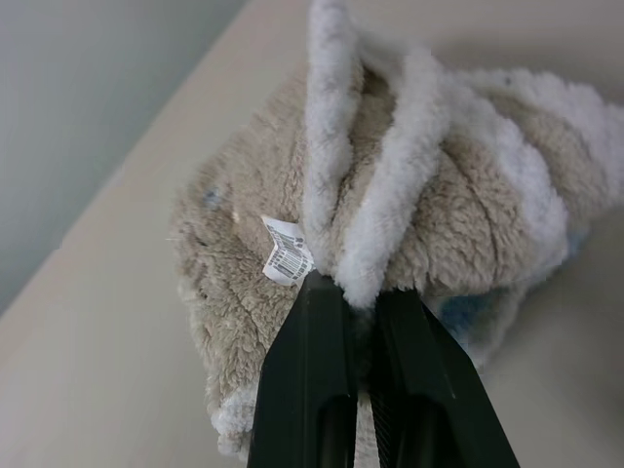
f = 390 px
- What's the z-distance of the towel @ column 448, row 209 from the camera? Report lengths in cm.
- 7.7 cm
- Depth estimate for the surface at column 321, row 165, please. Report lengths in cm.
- 7.8 cm
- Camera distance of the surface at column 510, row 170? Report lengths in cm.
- 7.8 cm
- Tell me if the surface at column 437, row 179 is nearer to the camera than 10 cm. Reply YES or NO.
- YES
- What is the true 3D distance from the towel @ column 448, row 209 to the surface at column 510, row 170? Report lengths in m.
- 0.015 m
